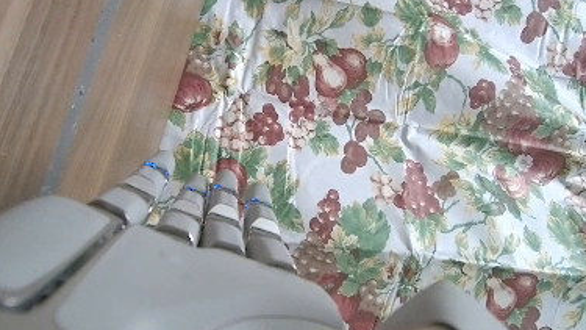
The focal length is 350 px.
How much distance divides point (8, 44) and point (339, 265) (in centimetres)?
44.2

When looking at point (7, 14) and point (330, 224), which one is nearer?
point (7, 14)

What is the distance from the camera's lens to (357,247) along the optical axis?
495 mm

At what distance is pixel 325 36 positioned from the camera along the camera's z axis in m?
0.549

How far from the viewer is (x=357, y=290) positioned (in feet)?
1.672

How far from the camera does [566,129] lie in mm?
589

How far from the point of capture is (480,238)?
543mm

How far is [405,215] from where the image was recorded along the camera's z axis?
0.529m

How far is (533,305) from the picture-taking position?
560mm

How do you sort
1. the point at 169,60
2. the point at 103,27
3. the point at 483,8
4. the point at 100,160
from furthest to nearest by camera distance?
the point at 483,8 > the point at 169,60 > the point at 100,160 > the point at 103,27

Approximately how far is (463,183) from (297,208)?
0.279m

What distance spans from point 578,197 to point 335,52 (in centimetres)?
48.2

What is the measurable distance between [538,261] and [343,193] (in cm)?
31.7

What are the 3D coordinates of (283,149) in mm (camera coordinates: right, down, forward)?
(-15, -21, 515)

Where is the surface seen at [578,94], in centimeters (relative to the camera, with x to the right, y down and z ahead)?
(50.1, -11.4, 63.1)

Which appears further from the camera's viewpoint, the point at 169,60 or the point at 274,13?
the point at 274,13

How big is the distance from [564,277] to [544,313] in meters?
0.061

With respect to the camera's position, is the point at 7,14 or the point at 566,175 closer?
the point at 7,14

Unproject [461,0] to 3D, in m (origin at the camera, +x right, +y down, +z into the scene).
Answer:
(0.294, -0.266, 0.618)

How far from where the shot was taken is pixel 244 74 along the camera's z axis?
531 mm

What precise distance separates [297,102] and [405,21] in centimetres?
20.6

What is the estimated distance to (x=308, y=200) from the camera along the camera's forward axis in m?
0.499

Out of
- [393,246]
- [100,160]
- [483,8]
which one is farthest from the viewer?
[483,8]
